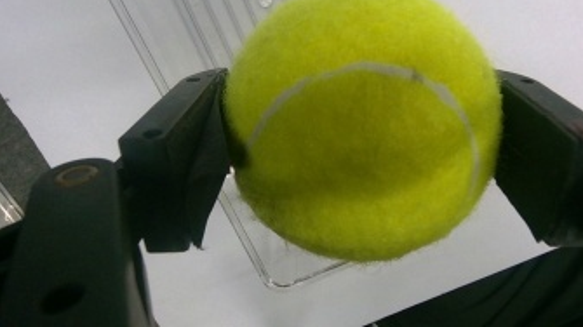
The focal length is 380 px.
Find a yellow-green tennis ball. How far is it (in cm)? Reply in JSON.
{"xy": [362, 96], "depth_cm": 7.9}
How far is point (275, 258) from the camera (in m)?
0.26
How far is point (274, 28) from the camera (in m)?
0.09
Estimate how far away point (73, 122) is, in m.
0.21
